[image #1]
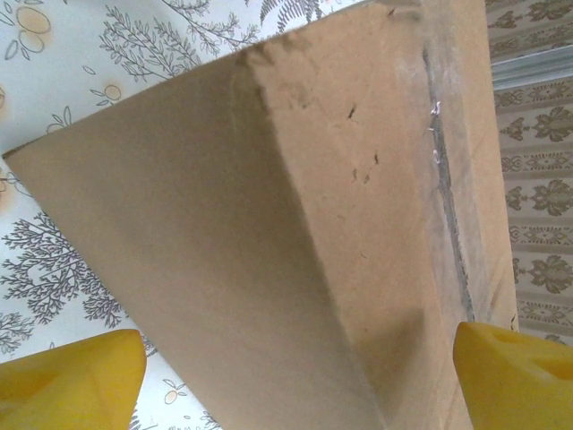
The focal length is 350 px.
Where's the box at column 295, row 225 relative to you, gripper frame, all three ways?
0.001m left, 0.043m up, 0.014m back
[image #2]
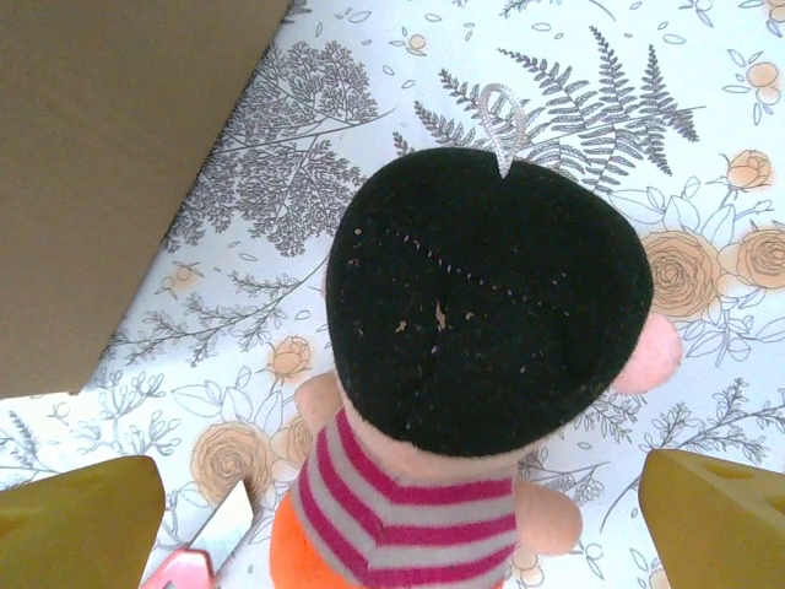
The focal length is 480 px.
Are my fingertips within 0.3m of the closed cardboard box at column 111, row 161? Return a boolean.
true
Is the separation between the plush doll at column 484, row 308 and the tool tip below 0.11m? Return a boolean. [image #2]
true
